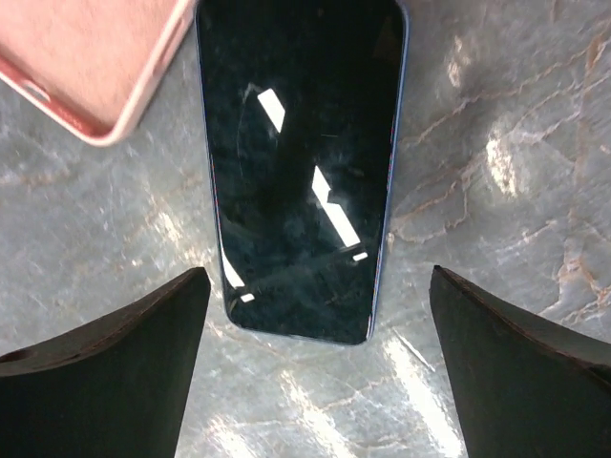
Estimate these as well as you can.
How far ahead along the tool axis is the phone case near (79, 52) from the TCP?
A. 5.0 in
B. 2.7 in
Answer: B
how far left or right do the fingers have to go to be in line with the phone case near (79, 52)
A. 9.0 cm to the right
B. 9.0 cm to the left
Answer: B
